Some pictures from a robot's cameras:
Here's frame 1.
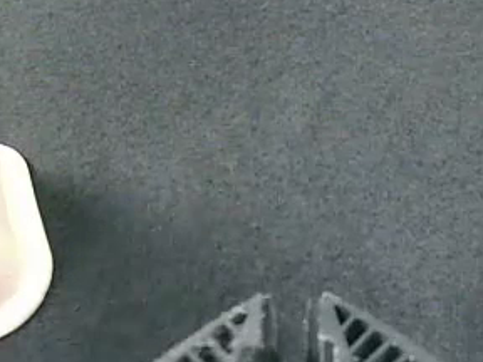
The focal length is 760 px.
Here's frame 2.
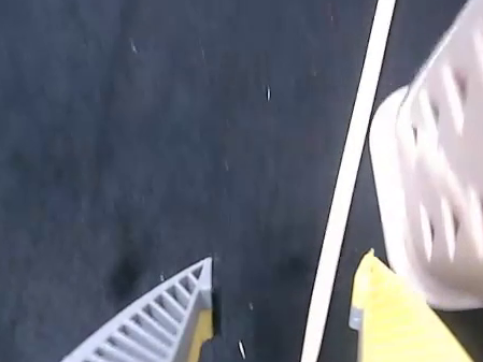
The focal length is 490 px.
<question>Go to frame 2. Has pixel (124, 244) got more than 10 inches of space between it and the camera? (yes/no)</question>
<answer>no</answer>
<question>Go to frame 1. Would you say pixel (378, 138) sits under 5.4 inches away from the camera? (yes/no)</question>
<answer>no</answer>
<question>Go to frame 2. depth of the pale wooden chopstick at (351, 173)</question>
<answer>The pale wooden chopstick at (351, 173) sits 6.5 inches from the camera.</answer>
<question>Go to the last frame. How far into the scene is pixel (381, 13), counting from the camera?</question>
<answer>Seen from the camera, pixel (381, 13) lies at a depth of 7.0 inches.</answer>
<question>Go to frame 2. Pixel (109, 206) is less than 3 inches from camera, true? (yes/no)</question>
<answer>no</answer>
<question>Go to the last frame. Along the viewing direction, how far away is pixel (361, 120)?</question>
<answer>The estimated depth of pixel (361, 120) from the camera is 6.7 inches.</answer>
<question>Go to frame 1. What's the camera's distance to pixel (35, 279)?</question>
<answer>The camera sees pixel (35, 279) at a depth of 8.7 inches.</answer>
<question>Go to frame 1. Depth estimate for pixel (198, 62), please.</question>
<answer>The estimated depth of pixel (198, 62) from the camera is 9.6 inches.</answer>
